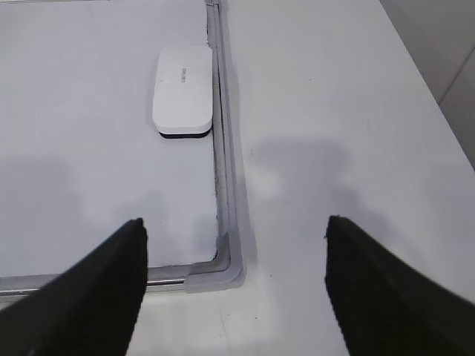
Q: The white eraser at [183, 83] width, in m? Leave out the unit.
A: 0.060
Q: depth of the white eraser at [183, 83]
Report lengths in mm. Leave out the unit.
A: 391
